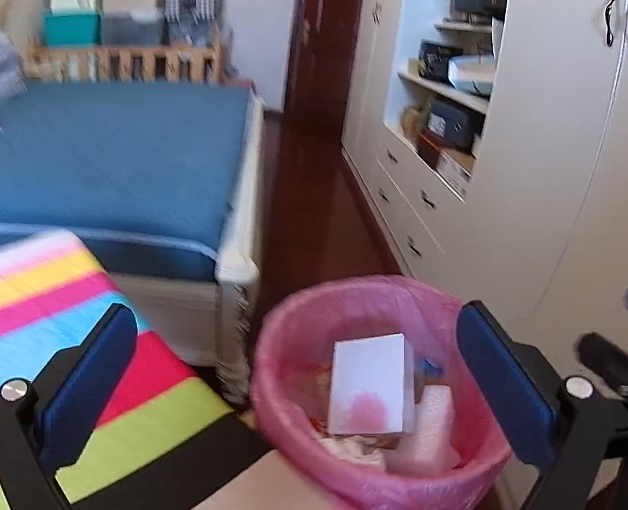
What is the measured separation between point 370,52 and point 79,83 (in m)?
1.776

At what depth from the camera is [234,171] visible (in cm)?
103.5

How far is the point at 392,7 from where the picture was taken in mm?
1778

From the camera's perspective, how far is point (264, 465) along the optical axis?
234 mm

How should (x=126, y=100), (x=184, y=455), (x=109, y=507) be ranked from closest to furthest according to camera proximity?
1. (x=109, y=507)
2. (x=184, y=455)
3. (x=126, y=100)

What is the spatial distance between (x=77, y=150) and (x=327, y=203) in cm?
162.8

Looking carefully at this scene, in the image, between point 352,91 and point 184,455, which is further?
point 352,91

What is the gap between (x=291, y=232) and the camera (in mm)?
2033

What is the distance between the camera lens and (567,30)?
0.621 meters

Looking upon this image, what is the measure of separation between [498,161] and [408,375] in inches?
33.16

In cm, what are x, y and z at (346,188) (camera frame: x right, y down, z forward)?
(22.4, -45.1, 261.2)

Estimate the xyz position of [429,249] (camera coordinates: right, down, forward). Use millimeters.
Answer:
(425, -12, 1397)

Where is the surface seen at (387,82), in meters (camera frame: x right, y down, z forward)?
(0.403, -0.905, 1.905)

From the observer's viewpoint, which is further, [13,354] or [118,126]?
[118,126]

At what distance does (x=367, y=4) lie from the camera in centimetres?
225.2

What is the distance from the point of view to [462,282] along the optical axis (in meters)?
1.142

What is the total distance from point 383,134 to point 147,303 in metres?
1.562

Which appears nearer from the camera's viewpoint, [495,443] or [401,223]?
[495,443]

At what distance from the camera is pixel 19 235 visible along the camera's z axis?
690 mm

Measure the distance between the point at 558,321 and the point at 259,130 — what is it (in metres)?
1.428

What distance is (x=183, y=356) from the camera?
915 mm

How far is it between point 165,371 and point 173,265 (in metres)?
0.540

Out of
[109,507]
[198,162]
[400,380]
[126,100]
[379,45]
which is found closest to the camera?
[109,507]
